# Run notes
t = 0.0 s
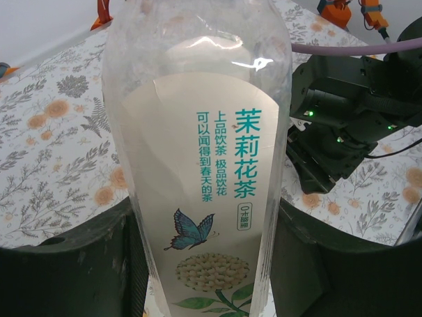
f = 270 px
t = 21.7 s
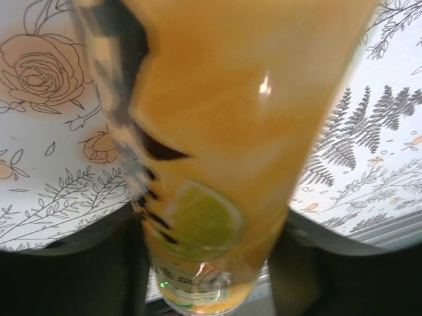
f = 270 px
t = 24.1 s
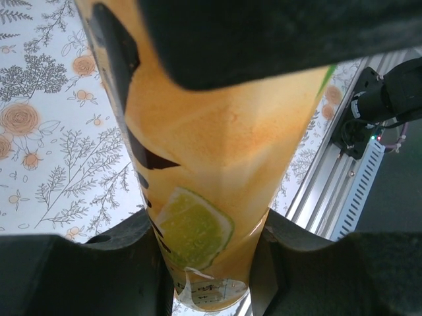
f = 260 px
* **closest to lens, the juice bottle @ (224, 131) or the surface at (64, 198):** The juice bottle @ (224, 131).
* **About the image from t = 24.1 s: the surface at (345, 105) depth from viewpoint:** 50 cm.
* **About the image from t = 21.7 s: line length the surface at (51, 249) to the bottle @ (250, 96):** 6 cm.
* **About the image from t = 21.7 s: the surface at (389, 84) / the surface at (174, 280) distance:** 15 cm.
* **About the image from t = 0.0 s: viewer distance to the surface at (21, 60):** 56 cm.
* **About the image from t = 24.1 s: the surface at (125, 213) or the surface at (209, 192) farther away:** The surface at (125, 213).
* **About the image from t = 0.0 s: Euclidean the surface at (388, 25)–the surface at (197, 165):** 79 cm.
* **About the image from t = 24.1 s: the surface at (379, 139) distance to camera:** 51 cm.
